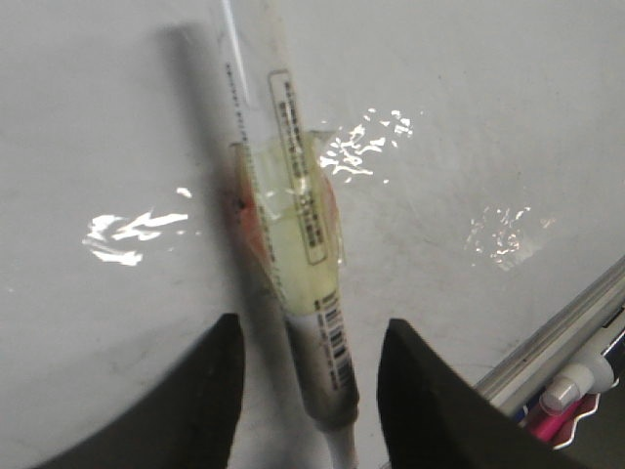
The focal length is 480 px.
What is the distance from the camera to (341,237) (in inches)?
5.94

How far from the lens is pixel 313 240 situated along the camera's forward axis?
114 mm

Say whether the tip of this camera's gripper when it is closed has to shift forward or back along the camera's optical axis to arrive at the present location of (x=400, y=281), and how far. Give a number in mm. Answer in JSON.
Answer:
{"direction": "forward", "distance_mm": 52}

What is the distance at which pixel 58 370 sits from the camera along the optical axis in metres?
0.106

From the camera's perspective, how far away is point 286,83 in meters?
0.110

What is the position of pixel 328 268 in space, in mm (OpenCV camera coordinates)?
(4, 13, 118)

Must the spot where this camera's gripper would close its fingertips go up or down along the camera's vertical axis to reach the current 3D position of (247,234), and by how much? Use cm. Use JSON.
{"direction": "up", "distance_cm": 2.8}

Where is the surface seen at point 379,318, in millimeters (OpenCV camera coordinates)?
(22, 35, 162)

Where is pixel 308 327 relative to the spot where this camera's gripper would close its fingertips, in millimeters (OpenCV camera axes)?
(-1, -6, 1)

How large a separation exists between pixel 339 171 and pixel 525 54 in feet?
0.403

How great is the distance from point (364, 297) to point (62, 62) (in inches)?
4.23

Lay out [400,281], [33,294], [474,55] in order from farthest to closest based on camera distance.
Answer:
[474,55]
[400,281]
[33,294]

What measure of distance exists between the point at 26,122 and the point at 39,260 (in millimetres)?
29

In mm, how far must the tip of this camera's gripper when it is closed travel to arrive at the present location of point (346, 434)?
28

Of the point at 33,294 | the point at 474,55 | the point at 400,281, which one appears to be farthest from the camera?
the point at 474,55

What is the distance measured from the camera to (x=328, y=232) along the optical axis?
120mm

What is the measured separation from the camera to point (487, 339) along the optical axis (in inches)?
7.78

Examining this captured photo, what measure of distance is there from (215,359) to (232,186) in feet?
0.175

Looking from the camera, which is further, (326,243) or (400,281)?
(400,281)

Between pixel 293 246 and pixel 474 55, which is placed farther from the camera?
pixel 474 55

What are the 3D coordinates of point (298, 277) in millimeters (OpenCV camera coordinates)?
(-3, 15, 114)

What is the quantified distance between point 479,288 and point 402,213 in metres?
0.053

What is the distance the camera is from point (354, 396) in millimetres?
124

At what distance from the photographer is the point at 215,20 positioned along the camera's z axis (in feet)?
0.351

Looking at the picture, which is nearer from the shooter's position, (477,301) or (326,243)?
(326,243)

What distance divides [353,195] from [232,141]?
4.5 centimetres

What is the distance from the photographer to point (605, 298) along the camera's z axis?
0.843ft
